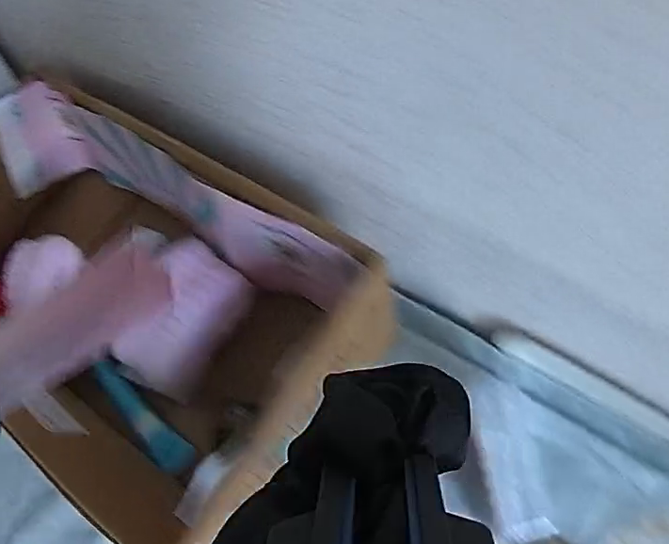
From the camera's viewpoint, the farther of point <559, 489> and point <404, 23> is point <559, 489>.
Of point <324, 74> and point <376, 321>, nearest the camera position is point <324, 74>.
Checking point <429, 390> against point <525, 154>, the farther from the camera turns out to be point <525, 154>.
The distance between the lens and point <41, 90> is 36.0 centimeters.
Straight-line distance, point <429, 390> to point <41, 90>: 36.1 centimeters.
